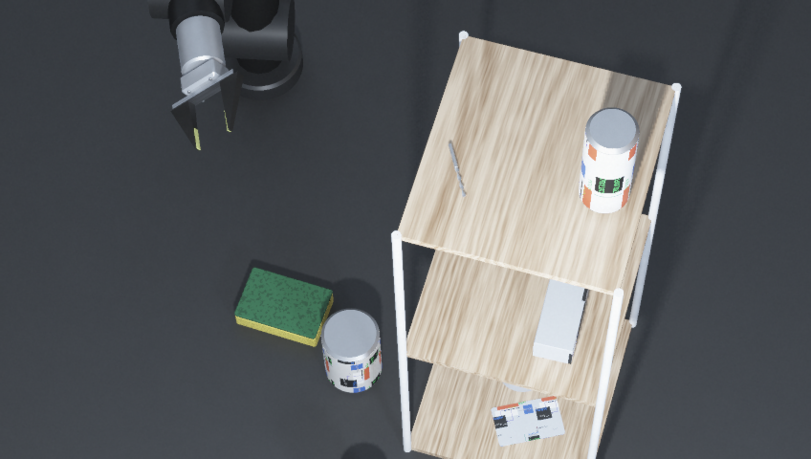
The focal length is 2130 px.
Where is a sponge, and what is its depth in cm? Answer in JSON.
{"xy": [284, 306], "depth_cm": 278.6}
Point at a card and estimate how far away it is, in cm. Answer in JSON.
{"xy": [528, 421], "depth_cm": 272.9}
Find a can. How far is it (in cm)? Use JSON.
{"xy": [608, 160], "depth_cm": 208.0}
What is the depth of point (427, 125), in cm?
293.9
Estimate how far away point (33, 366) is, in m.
2.788
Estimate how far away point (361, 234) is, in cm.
286.5
